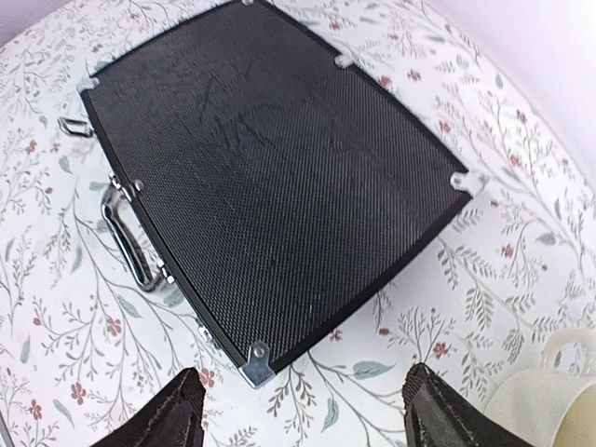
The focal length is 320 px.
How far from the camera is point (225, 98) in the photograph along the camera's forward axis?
8.62 inches

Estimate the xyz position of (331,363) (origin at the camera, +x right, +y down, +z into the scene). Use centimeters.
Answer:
(2.3, 10.5, 21.8)

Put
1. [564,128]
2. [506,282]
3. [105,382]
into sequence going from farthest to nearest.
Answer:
[564,128] > [506,282] > [105,382]

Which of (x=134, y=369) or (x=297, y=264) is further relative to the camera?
(x=134, y=369)

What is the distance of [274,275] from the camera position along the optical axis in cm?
17.7

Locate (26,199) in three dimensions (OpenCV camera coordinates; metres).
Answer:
(-0.293, -0.023, 0.253)

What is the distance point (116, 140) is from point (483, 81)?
400mm

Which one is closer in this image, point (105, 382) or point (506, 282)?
point (105, 382)

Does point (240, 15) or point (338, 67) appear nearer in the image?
point (338, 67)

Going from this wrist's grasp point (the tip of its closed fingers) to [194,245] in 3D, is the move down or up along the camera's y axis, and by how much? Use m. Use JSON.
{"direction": "up", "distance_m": 0.038}

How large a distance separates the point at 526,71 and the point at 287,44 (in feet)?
1.060

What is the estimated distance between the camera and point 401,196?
196 mm

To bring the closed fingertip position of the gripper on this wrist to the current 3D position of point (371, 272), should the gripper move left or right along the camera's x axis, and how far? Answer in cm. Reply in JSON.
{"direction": "right", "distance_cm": 4.0}

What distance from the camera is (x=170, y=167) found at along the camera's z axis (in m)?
0.198

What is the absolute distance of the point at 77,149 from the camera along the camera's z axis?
0.274m

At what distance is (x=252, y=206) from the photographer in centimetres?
19.1

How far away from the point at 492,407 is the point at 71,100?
538mm

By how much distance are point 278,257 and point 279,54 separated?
168mm

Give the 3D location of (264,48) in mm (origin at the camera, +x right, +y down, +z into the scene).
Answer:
(-30, -145, 239)

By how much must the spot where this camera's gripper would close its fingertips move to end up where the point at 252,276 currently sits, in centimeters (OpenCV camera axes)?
(-2.8, -2.1, 8.3)

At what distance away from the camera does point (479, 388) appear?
0.690 ft

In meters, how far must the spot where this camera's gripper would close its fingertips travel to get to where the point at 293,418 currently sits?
0.144

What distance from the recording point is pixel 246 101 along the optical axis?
0.218 metres

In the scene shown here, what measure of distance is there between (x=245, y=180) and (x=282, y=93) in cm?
7.6

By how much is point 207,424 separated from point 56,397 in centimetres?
23.7

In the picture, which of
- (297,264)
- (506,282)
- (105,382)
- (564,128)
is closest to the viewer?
(297,264)

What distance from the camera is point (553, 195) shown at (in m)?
0.274
